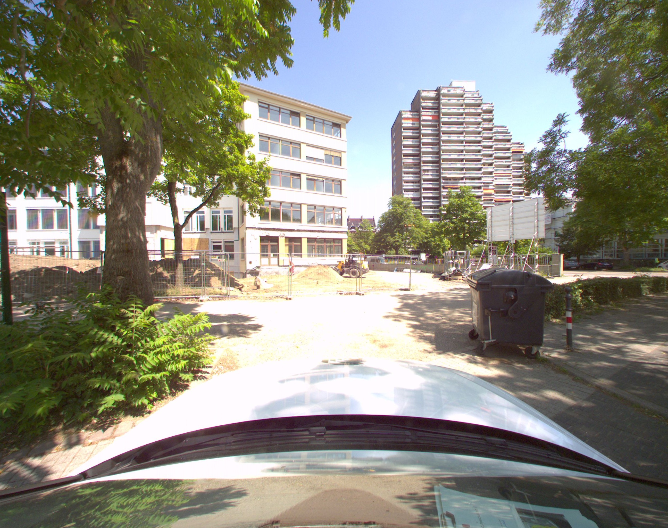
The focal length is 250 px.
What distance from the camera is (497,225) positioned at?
2517 cm

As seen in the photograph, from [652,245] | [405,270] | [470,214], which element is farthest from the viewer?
[652,245]

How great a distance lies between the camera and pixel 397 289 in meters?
14.9

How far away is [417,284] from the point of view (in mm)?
18327

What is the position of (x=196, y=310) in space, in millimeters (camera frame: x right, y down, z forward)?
(-4793, 1593, 8441)

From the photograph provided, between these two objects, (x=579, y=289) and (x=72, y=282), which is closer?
(x=579, y=289)

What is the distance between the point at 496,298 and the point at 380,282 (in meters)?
15.4

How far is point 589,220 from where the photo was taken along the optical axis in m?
10.3

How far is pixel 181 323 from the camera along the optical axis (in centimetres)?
293

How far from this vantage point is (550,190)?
729 cm

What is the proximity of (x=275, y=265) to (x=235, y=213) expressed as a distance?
9.79 meters

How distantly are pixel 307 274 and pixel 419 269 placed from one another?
18.7 metres

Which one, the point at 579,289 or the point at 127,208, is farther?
the point at 579,289

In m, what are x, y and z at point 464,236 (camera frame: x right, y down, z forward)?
(16.65, -3.34, 33.03)

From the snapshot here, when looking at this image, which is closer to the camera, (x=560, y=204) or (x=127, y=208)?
(x=127, y=208)

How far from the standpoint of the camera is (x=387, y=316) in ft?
23.9

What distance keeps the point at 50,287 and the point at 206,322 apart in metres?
12.7

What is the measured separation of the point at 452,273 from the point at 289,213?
24.4 metres

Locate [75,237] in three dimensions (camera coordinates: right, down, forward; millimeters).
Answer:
(-34989, -3292, 33205)

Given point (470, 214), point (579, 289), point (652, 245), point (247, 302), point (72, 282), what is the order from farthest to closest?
1. point (652, 245)
2. point (470, 214)
3. point (72, 282)
4. point (247, 302)
5. point (579, 289)

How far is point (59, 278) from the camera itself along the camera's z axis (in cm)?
1092

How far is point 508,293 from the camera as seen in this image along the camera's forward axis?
402cm

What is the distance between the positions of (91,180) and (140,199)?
4.43ft
